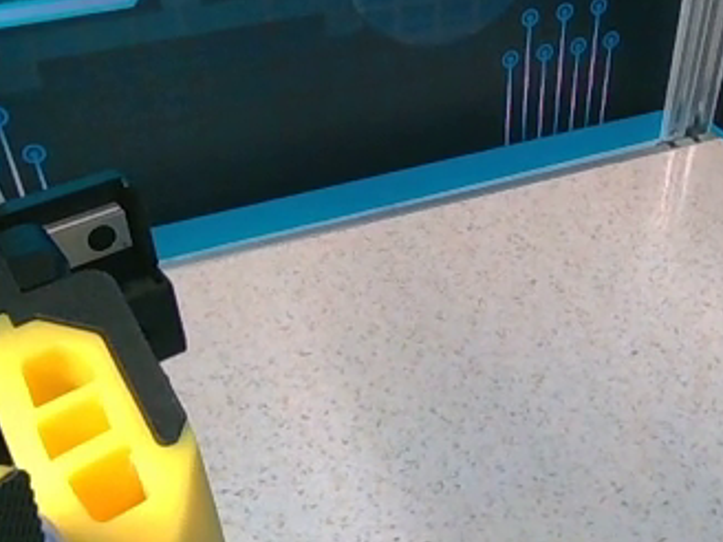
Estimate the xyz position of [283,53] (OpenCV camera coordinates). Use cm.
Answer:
(-6.6, -18.5, 72.9)

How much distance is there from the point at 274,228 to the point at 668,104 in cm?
44.2

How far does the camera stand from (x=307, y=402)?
614 millimetres

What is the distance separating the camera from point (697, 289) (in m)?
0.68

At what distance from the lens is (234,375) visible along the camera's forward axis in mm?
636

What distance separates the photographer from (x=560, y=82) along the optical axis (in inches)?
33.13

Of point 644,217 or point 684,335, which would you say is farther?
point 644,217

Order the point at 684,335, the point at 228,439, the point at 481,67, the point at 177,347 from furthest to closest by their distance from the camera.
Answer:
the point at 481,67, the point at 684,335, the point at 228,439, the point at 177,347

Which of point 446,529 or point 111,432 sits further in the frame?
point 446,529

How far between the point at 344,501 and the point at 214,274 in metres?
0.24

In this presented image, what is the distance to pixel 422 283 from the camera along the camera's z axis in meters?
0.70

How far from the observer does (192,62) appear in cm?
70.7

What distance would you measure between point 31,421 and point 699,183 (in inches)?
29.61

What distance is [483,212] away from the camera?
767 mm

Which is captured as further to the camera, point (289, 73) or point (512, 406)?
point (289, 73)

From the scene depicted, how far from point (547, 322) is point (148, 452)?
0.55 metres

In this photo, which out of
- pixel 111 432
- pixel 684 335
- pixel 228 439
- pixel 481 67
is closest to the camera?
pixel 111 432

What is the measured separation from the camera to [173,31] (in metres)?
0.69

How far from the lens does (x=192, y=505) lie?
0.14m

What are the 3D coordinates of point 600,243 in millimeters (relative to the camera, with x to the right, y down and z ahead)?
(205, -24, 727)

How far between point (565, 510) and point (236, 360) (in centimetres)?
25.6

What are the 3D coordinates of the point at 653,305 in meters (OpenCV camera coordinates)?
(0.230, 0.027, 0.668)

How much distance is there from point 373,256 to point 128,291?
1.763 ft
